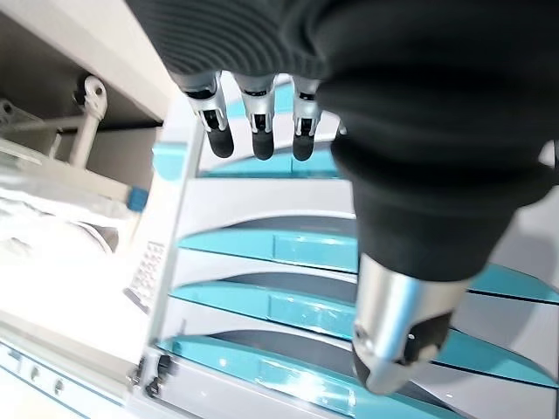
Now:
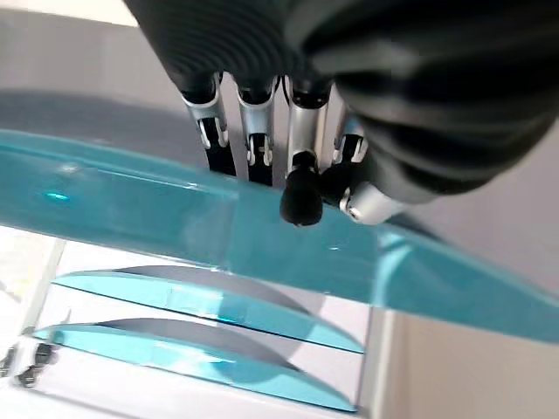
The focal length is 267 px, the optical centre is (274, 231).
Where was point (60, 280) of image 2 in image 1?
[175, 292]
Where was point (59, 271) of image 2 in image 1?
[173, 283]
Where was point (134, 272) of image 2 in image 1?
[235, 279]
